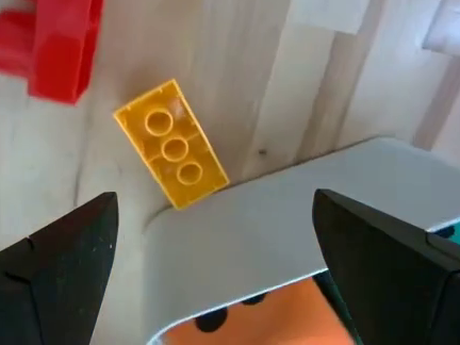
- To reach the red brick at pixel x=49, y=26 starting at the yellow brick at pixel x=170, y=144, which would be the wrong way to move in the image, left or right?
= right
- If I rotate the picture 270 degrees clockwise, is the gripper above or below the red brick at pixel x=49, y=26?
= above
